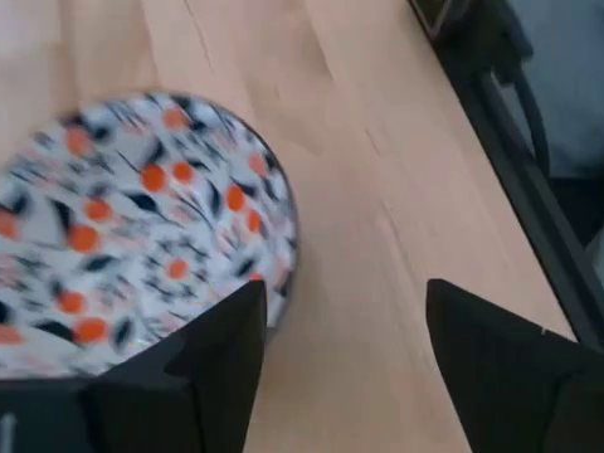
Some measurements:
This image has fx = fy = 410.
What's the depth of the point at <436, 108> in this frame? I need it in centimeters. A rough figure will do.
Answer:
22
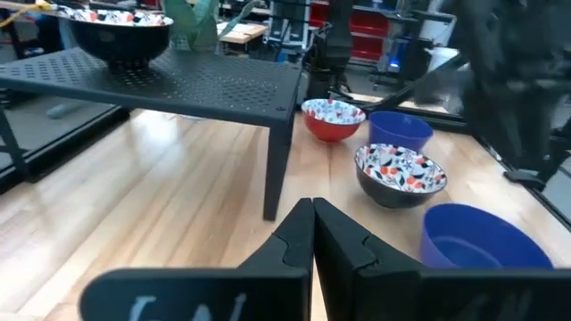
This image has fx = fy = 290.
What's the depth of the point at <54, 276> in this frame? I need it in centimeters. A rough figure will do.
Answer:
26
